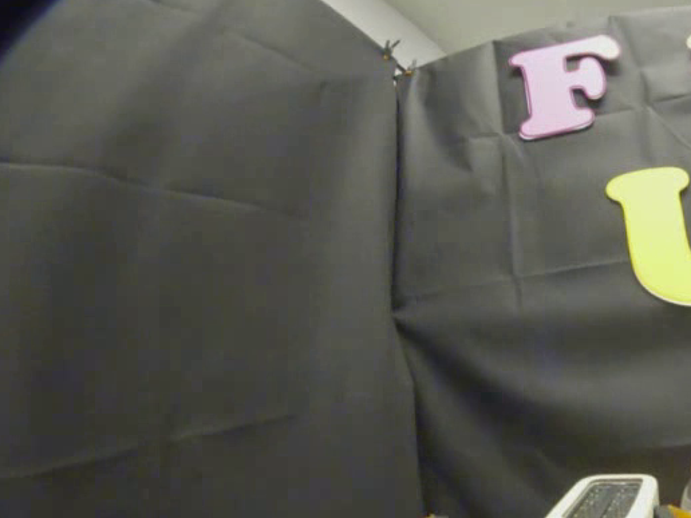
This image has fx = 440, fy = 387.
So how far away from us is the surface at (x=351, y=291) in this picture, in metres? 0.886 metres
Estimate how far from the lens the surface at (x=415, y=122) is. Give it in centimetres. 117.4 centimetres
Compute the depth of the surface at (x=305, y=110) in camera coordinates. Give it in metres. 0.962 metres
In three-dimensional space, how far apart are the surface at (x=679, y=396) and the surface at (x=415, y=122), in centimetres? 103.8 centimetres
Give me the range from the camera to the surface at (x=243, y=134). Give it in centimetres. 82.0 centimetres
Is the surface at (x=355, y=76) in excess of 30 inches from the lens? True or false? True
